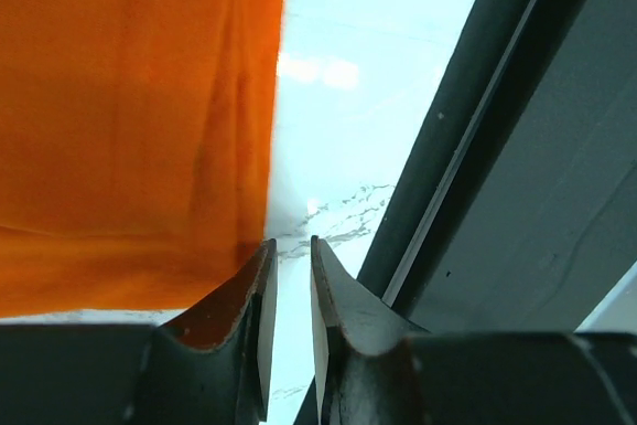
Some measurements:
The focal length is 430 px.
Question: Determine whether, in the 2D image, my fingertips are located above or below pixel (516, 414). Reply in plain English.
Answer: In the 2D image, the fingertips are above pixel (516, 414).

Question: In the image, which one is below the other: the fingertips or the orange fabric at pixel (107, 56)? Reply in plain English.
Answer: In the image, the fingertips are below the orange fabric at pixel (107, 56).

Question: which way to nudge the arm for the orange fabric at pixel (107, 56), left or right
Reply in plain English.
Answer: To line up with the orange fabric at pixel (107, 56), the gripper must shift left.

